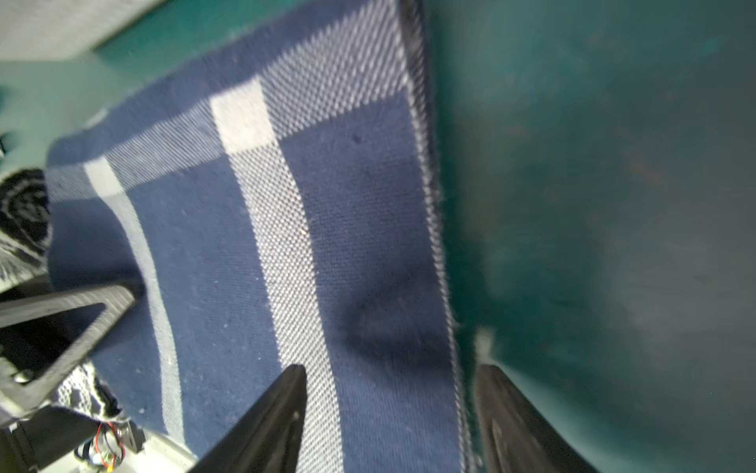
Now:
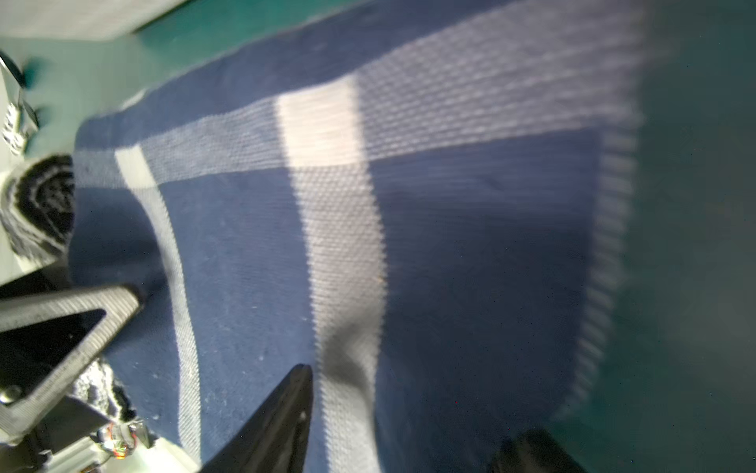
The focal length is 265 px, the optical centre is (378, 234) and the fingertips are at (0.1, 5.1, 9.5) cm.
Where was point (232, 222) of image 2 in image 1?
[191, 210]
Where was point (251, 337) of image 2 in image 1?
[216, 310]
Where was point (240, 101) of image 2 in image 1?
[184, 107]
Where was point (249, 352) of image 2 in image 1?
[216, 324]
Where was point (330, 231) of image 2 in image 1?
[262, 201]
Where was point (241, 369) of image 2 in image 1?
[211, 342]
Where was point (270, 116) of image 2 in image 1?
[208, 115]
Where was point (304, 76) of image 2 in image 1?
[227, 81]
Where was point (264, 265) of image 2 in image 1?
[220, 243]
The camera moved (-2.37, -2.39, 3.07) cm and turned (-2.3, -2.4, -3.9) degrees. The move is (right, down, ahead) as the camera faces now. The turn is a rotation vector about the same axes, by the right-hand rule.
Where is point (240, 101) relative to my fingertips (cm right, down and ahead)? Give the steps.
Same point in image 1: (184, 107)
Lens distortion: small, but non-square pixels can throw off triangulation
Estimated depth ≈ 9.1 cm
Right of the camera ≈ -4.7 cm
Down from the camera ≈ -4.2 cm
Offset = (right, down, depth) - fingertips = (-4.7, -4.2, 9.1) - (0.1, 5.1, 9.5) = (-4.8, -9.3, -0.4) cm
Would closing now pinch that exact spot? no
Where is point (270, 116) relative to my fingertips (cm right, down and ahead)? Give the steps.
Same point in image 1: (208, 115)
Lens distortion: small, but non-square pixels can throw off triangulation
Estimated depth ≈ 8.6 cm
Right of the camera ≈ -3.5 cm
Down from the camera ≈ -3.6 cm
Offset = (right, down, depth) - fingertips = (-3.5, -3.6, 8.6) - (0.1, 5.1, 9.5) = (-3.6, -8.7, -0.9) cm
Would closing now pinch that exact spot? no
